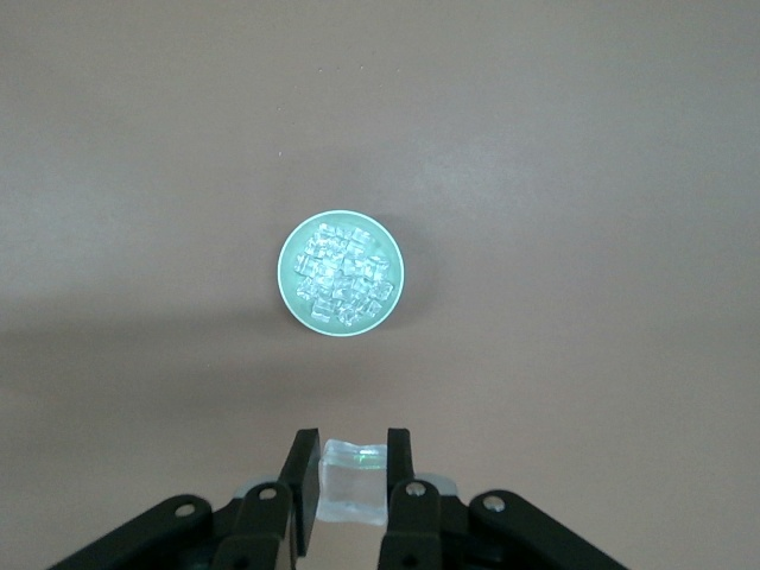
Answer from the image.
**Can you tell me whether the green bowl or the ice cube is closer to the camera?**
ice cube

**Would you mind estimating how wide the green bowl is? Measure in cm. A rough figure will do. Digits only.**
14

**How much is the distance from the ice cube near [352, 477] to the green bowl near [289, 293]? Measure in cm. A rough figure will do. Digits only.**
36

